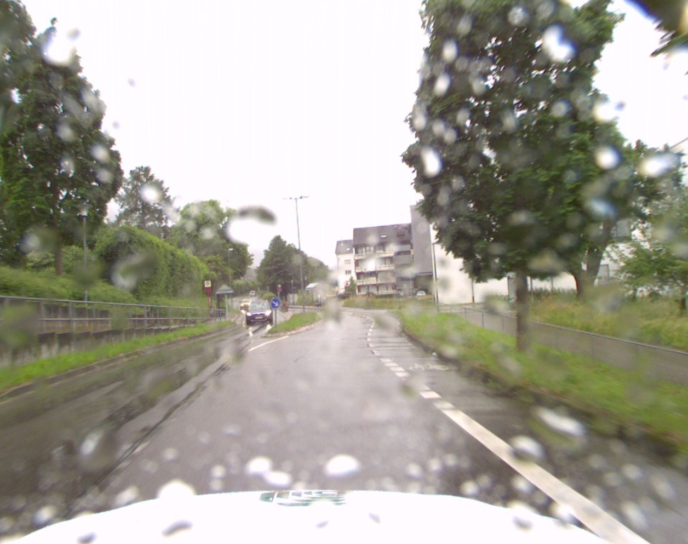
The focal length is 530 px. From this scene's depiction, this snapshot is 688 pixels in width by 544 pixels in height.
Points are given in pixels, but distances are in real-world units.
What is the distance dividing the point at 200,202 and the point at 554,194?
222 ft

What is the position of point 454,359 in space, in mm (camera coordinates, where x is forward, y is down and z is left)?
(12120, 1934, -2383)

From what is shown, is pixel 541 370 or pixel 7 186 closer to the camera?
pixel 541 370

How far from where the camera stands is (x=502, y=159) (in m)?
12.2

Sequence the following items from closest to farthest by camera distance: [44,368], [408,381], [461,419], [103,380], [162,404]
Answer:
[461,419] → [162,404] → [408,381] → [44,368] → [103,380]

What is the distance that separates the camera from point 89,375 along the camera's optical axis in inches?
483

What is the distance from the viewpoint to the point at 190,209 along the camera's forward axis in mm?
74819

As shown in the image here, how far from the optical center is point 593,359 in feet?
59.2

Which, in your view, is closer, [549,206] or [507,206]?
[507,206]

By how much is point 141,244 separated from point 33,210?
895 centimetres

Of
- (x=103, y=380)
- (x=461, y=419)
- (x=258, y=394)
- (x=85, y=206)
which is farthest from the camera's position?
(x=85, y=206)

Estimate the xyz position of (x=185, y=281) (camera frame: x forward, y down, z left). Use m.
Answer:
(43.96, 0.87, 13.70)

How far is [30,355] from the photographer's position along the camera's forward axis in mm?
12009

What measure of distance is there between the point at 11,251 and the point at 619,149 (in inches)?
1071

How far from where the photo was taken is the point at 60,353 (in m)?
13.4

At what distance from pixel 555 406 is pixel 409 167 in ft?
25.0

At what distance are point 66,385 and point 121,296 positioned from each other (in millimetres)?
13380

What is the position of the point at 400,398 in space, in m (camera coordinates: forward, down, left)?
(8.00, 1.88, -0.78)

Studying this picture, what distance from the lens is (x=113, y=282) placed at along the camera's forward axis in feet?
95.2

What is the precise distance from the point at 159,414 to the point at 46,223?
19.8m

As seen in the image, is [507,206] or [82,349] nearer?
[507,206]

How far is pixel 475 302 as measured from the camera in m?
47.6

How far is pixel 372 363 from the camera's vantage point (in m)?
12.1
